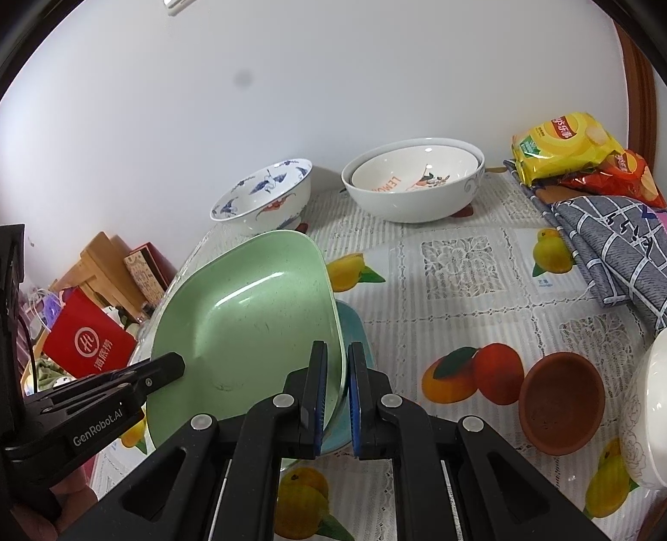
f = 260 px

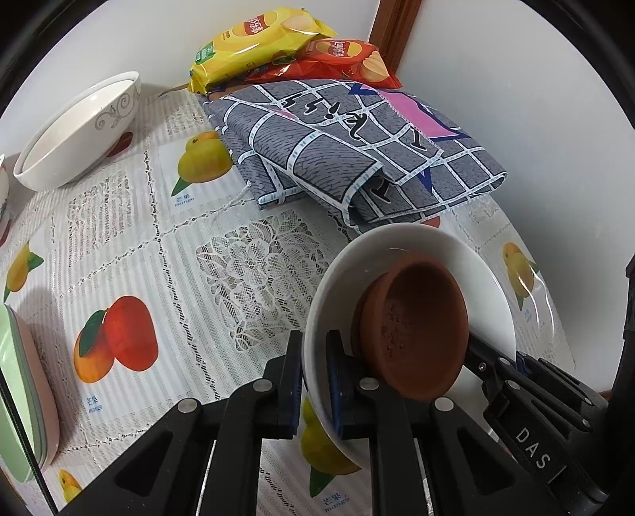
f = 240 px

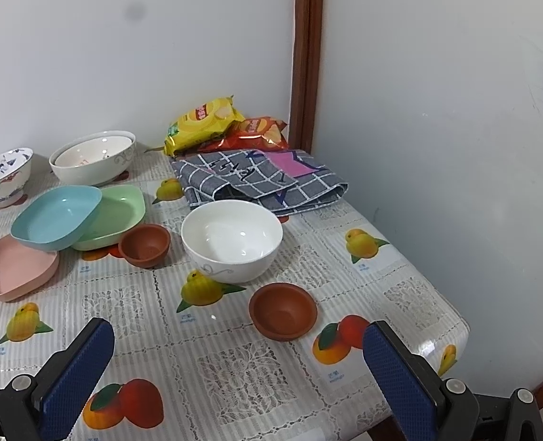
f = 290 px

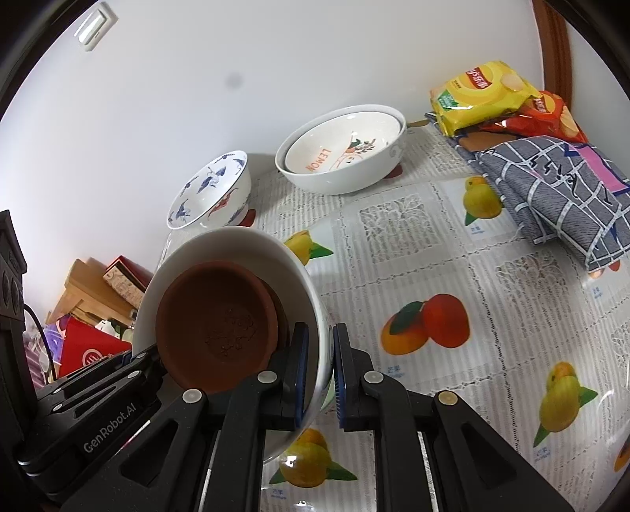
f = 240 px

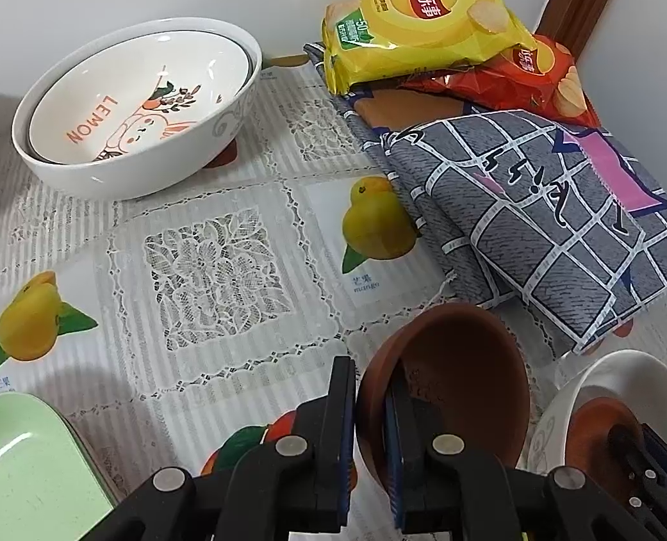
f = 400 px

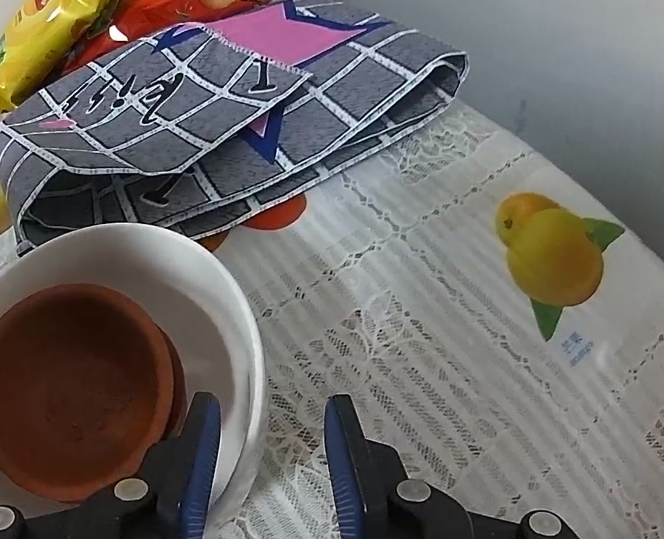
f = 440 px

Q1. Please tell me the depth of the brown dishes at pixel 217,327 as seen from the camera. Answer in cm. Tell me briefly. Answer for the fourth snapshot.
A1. Looks like 13.1 centimetres.

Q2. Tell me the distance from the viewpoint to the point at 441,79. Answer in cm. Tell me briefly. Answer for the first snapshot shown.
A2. Its depth is about 31.0 centimetres.

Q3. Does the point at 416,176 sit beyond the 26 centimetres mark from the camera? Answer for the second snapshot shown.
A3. no

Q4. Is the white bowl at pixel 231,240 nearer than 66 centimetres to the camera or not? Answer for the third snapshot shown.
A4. yes

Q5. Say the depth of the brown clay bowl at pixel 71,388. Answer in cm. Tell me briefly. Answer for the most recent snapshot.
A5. 12.9 centimetres.

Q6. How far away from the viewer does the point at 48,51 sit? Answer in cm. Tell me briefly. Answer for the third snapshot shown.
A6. Close to 42.8 centimetres.

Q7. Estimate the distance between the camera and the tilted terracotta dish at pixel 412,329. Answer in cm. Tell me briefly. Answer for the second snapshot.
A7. Looks like 12.8 centimetres.

